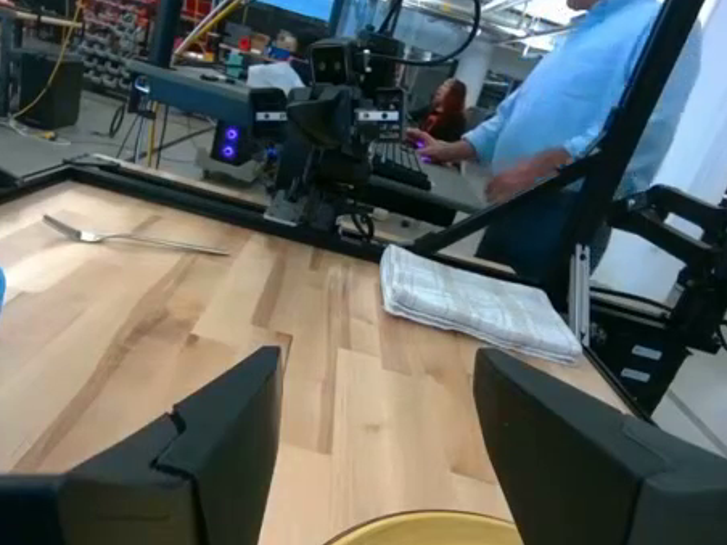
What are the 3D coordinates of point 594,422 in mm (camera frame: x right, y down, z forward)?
(32, 21, 74)

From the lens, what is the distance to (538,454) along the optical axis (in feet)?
0.265

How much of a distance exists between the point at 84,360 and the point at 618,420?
1.293ft

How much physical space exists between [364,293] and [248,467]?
1.936ft

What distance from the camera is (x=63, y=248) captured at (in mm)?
531

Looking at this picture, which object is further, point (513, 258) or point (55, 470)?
point (513, 258)

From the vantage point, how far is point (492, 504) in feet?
1.236

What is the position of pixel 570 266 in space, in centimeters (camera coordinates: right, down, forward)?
(31.2, -0.9, 80.7)

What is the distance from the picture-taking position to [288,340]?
0.497m

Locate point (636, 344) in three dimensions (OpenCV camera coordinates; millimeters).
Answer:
(444, 119, 873)

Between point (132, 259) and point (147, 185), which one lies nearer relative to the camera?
point (132, 259)

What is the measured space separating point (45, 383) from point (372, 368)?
275 mm

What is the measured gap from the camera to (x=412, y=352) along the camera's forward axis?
1.818 ft

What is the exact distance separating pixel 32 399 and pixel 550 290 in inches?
28.07

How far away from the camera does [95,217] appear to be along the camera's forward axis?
638 mm

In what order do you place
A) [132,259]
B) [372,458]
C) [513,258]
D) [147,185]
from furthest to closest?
[513,258] > [147,185] > [132,259] > [372,458]

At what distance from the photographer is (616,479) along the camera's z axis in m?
0.063

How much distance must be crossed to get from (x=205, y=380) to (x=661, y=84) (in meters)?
0.712

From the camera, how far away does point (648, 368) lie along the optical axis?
2.891 feet

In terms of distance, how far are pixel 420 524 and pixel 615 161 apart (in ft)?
2.126

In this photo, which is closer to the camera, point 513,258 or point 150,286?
point 150,286

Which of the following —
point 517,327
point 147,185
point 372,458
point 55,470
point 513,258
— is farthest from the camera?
point 513,258

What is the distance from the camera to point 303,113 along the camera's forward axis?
59.1 centimetres
